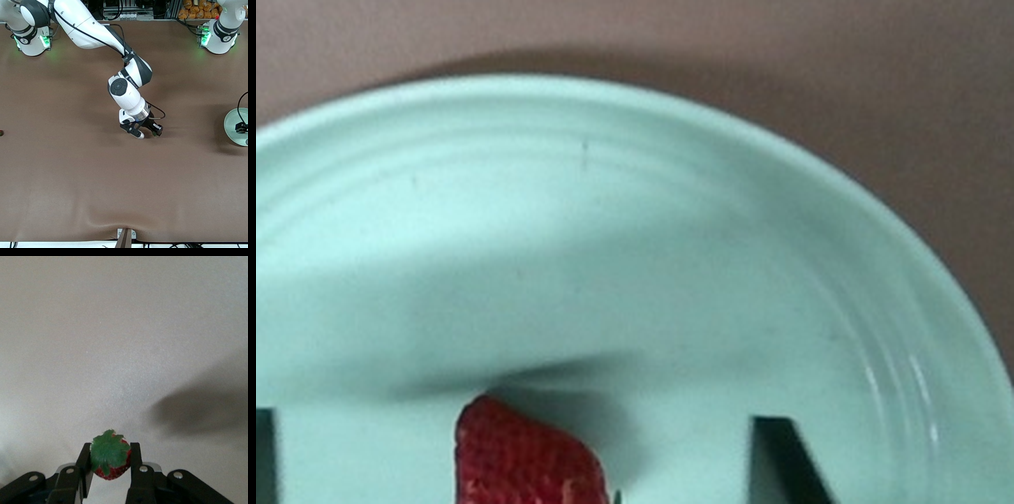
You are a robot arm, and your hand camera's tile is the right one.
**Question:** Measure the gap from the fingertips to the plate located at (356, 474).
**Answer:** 4.7 centimetres

